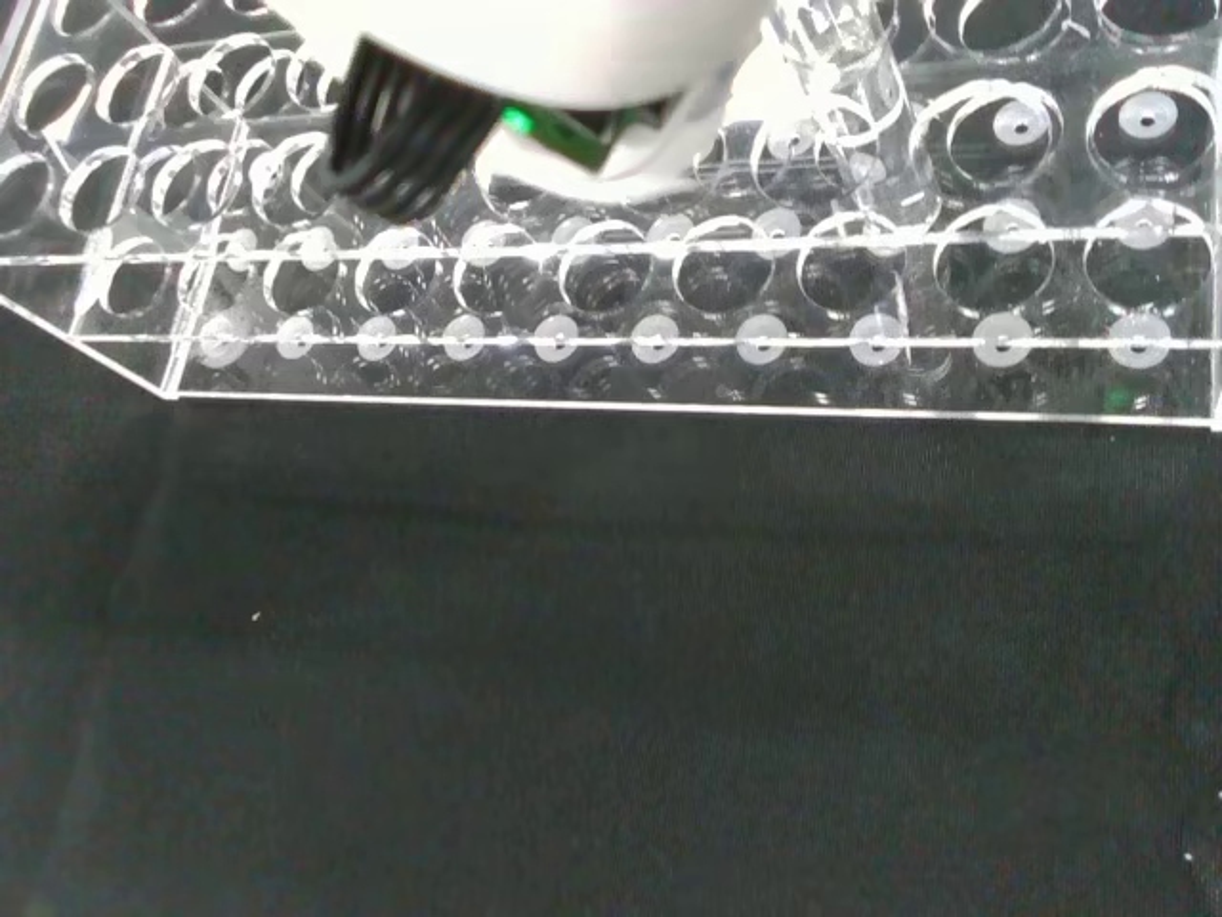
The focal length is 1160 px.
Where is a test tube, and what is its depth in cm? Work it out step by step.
Pixel: (833, 39)
Edges: (818, 125), (906, 93)
Size in the image = √((906 − 818)² + (125 − 93)²) = 94 px
Actual size ≈ 1.6 cm
Distance = focal length × actual size ÷ size in the image = 1160 × 1.6 ÷ 94 = 19.7 cm
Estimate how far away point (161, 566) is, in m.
0.280
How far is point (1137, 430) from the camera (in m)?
0.217
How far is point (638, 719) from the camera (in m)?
0.228
